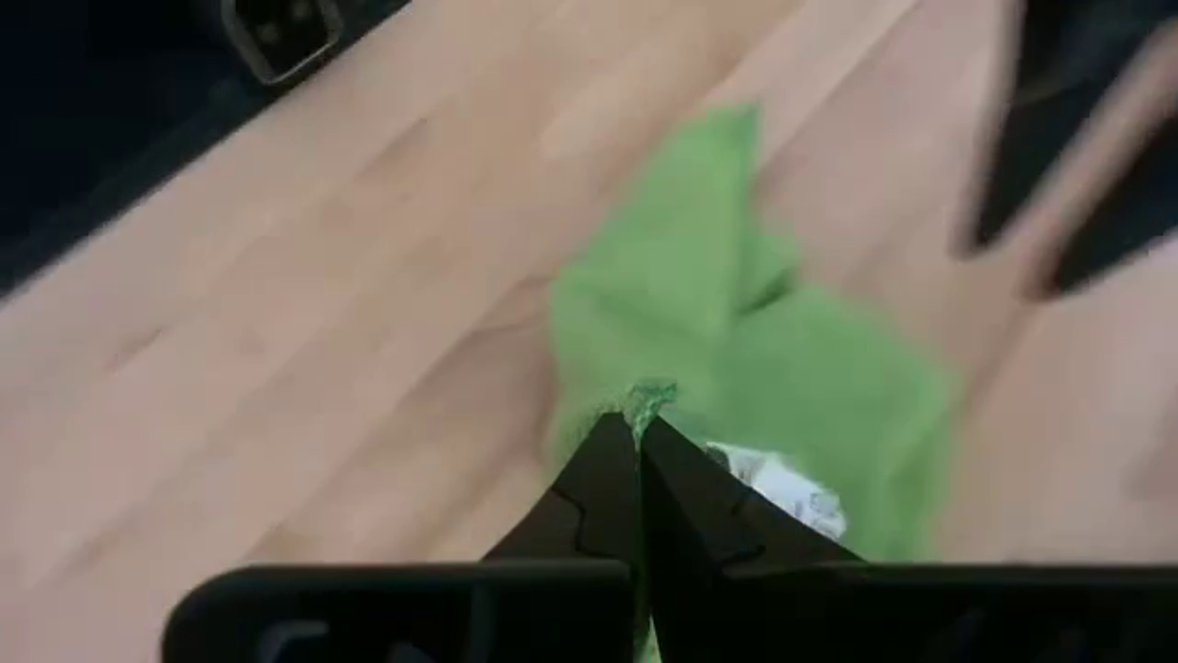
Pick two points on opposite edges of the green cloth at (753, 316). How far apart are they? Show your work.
Actual size ≈ 17.2 cm
Endpoints: (571, 262), (941, 372)
Size in pixels = sqrt((941 - 571)^2 + (372 - 262)^2) = 386 px
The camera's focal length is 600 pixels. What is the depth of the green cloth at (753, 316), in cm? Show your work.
Distance from the camera = focal length * actual size / size in pixels = 600 * 17.2 / 386 = 26.7 cm
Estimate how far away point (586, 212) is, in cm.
27.7
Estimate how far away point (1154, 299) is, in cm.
28.6
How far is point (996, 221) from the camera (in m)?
0.14
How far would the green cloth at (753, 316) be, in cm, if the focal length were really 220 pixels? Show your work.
Distance from the camera = focal length * actual size / size in pixels = 220 * 17.2 / 386 = 9.8 cm
